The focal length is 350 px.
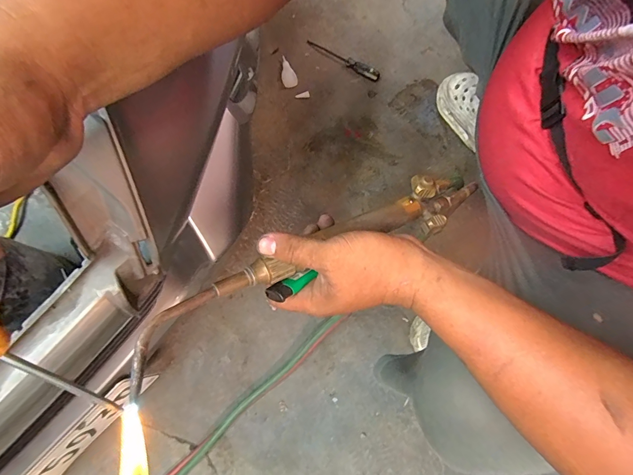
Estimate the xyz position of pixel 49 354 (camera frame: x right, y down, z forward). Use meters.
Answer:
(-0.250, 0.110, 0.332)

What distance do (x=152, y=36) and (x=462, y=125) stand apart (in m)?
0.727

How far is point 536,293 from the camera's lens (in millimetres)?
342

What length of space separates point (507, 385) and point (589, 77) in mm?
214

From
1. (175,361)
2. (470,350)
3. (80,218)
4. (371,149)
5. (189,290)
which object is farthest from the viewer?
(371,149)

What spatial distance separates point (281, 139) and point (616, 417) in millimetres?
739

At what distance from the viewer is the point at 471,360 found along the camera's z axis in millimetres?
262

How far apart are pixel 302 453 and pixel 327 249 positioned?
585mm

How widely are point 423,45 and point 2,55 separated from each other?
913 mm

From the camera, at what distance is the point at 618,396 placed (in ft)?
0.723

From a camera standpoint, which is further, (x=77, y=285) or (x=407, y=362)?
(x=407, y=362)

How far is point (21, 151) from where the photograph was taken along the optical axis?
0.464 ft

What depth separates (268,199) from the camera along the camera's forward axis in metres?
0.796

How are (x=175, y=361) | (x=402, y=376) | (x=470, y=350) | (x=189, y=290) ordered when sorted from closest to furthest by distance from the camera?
(x=470, y=350) → (x=402, y=376) → (x=189, y=290) → (x=175, y=361)

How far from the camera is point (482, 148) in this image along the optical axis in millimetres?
427

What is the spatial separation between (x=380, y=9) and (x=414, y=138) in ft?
1.185

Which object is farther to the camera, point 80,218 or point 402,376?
point 402,376

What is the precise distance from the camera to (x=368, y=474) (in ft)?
2.223

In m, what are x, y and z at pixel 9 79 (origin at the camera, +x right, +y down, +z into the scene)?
(-0.123, -0.063, 0.141)

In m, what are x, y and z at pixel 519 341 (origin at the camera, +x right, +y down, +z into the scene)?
(0.140, 0.072, 0.245)

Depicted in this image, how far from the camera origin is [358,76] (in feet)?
2.801

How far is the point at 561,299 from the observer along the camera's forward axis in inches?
13.24

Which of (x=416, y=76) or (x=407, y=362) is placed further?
(x=416, y=76)
